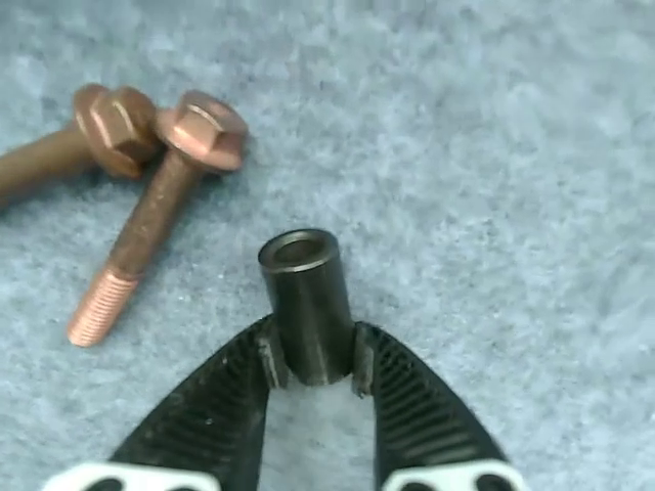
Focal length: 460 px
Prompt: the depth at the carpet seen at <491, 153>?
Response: 4.2 in

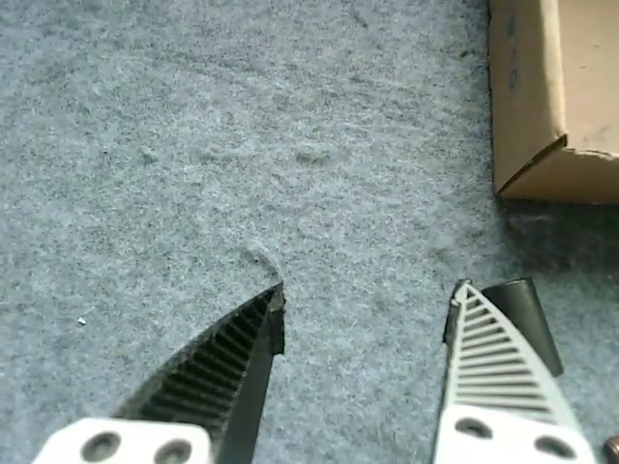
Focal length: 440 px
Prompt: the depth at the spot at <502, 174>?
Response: 6.8 in

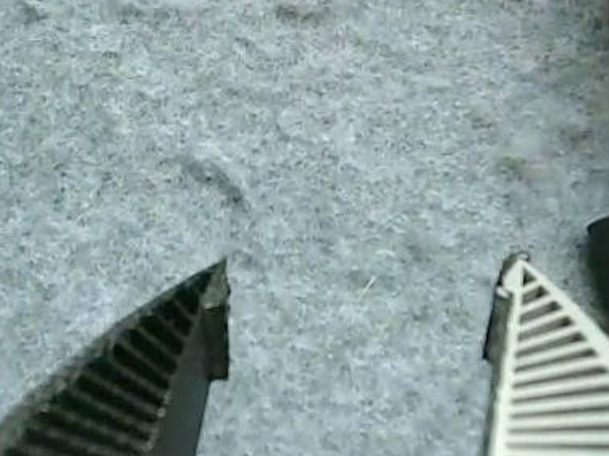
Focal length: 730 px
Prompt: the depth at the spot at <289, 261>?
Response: 6.7 in

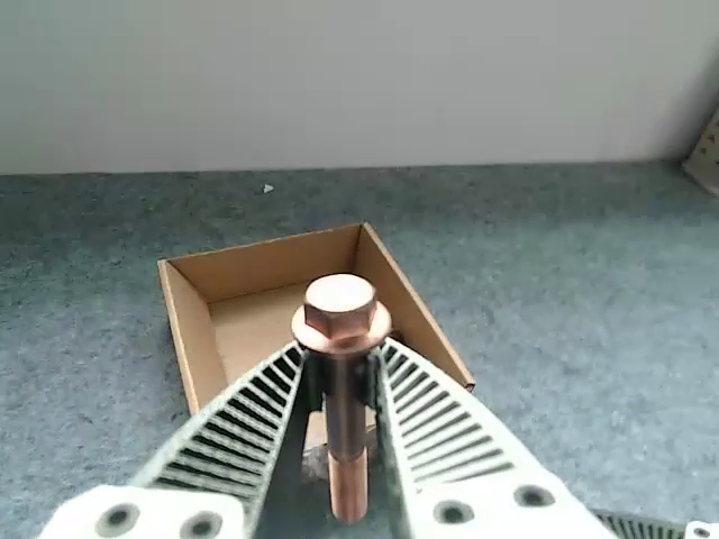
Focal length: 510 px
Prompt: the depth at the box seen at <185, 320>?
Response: 12.1 in

